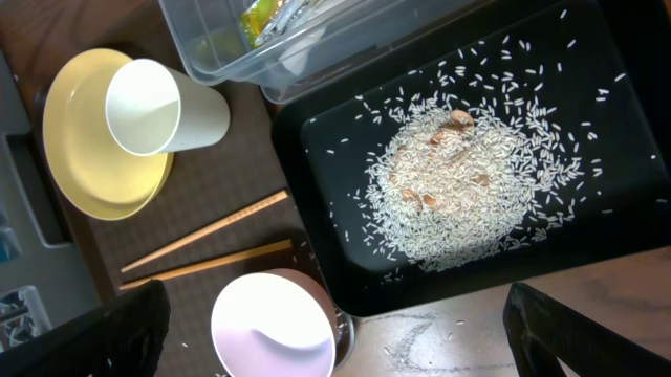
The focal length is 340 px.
The horizontal and vertical correction to target the white bowl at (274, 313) is 6 centimetres to the left and 19 centimetres down.
The distance from the fingertips to the black tray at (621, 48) is 28 centimetres.
The forward offset of the yellow plate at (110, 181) from the gripper's fingertips along the tool axis is 28 centimetres.
Horizontally, the yellow plate is offset from the gripper to the left.
